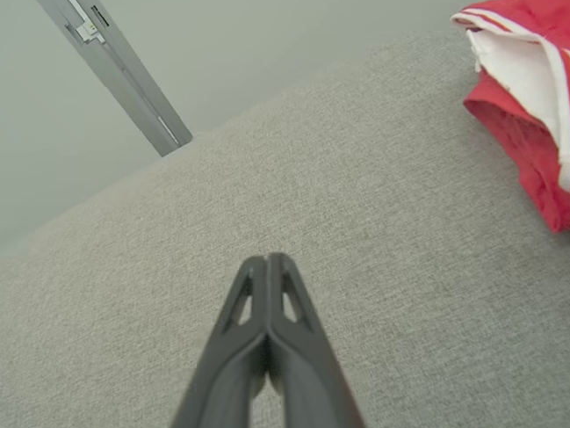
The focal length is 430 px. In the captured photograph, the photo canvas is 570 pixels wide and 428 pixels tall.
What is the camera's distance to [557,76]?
182 mm

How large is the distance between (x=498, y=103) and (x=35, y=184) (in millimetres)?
817

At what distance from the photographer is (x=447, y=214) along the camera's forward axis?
221 mm

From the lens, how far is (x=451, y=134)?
0.262 metres

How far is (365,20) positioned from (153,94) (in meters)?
0.379

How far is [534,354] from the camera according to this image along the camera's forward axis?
16.1 centimetres

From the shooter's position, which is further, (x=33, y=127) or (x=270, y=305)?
(x=33, y=127)

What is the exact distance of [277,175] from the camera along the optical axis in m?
0.313

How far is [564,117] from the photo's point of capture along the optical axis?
172mm

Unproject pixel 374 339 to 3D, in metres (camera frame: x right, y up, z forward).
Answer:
(0.039, -0.054, 0.190)

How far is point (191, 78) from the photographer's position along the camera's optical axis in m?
0.755

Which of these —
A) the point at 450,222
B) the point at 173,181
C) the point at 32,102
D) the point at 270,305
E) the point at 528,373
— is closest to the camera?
the point at 270,305

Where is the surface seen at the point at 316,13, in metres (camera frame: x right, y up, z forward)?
(0.051, 0.326, 0.725)

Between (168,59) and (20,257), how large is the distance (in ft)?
1.356

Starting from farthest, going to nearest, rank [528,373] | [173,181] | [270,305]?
[173,181]
[528,373]
[270,305]

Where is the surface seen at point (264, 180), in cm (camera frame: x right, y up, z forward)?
(-1.5, 2.4, 31.5)

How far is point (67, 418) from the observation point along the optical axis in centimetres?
23.3

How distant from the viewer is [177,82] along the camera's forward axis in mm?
746

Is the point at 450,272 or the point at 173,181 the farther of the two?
the point at 173,181

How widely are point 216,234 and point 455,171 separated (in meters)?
0.151

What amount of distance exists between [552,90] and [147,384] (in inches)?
9.23

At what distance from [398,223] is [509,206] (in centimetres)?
5.1

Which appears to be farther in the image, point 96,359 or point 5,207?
point 5,207
